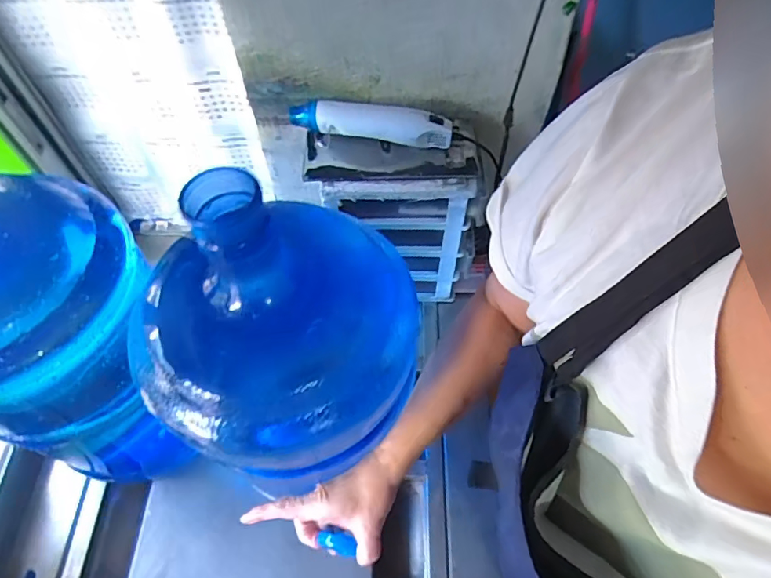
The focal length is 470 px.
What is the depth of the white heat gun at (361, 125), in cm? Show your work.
Edges: (289, 109), (452, 133)
True span ≈ 22.7 cm
Span in the image = sqrt((452 - 289)^2 + (133 - 109)^2) = 165 px
Distance from the camera = focal length * true span / span in the image = 470 * 22.7 / 165 = 64.7 cm
